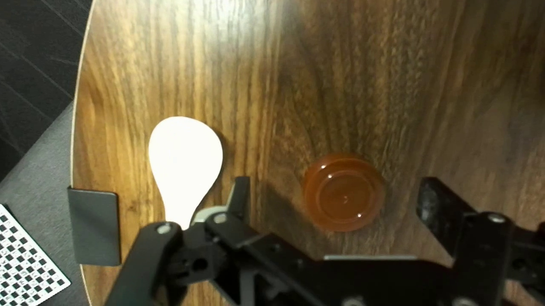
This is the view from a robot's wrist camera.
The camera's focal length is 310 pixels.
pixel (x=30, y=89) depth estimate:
99.2 cm.
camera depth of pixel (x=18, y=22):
91.7 cm.
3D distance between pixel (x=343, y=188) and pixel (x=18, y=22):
116.2 cm.
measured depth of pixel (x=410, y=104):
16.6 cm.
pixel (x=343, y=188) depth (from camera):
16.7 cm.
